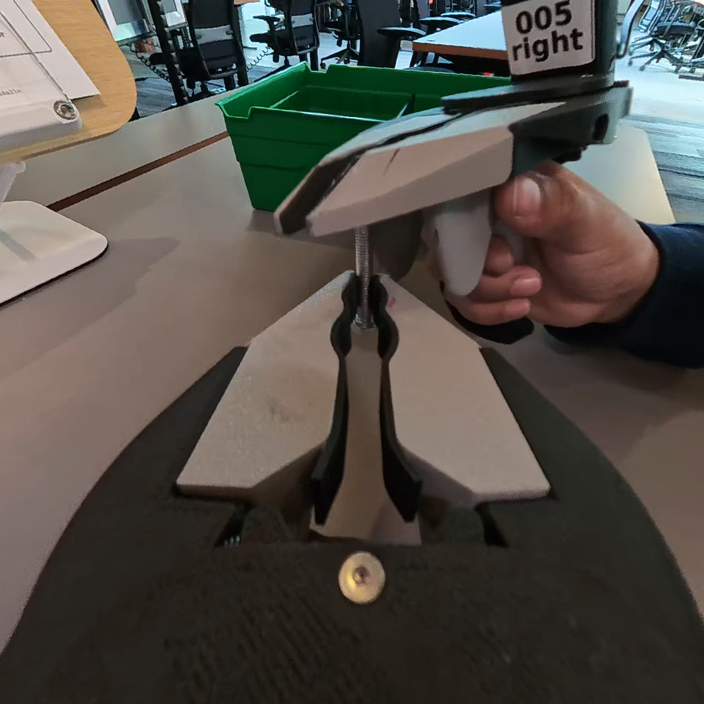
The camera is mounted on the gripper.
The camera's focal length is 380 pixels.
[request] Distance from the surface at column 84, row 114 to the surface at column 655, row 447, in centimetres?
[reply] 42 centimetres
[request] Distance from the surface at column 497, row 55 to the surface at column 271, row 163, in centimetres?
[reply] 153 centimetres
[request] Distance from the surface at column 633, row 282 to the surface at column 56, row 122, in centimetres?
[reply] 35 centimetres
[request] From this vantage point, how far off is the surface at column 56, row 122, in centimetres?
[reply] 23 centimetres
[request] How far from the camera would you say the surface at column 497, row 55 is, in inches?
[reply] 52 inches
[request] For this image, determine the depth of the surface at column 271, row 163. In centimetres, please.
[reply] 34 centimetres
